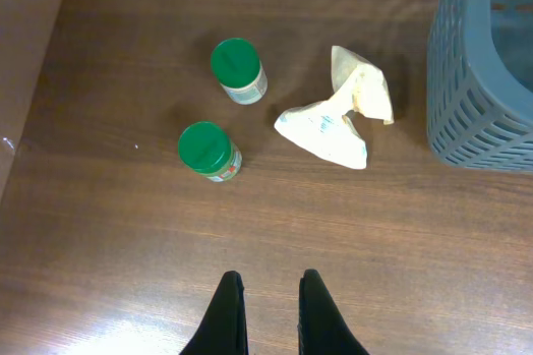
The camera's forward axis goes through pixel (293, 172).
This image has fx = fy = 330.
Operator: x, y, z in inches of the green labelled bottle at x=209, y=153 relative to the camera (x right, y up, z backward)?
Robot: -4.3, 1.0, -16.8
